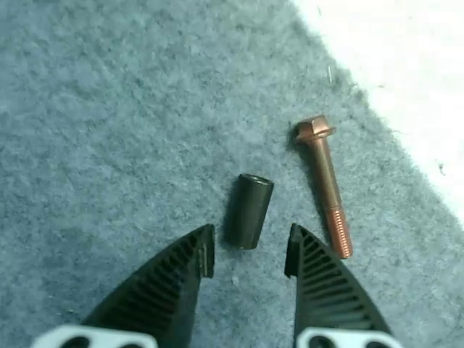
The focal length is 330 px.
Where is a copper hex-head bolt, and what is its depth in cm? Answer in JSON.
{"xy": [326, 188], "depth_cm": 16.4}
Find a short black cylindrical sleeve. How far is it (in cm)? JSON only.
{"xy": [250, 210], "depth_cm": 15.7}
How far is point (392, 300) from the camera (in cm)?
18.1
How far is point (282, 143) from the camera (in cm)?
17.1
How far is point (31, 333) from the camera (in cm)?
17.4
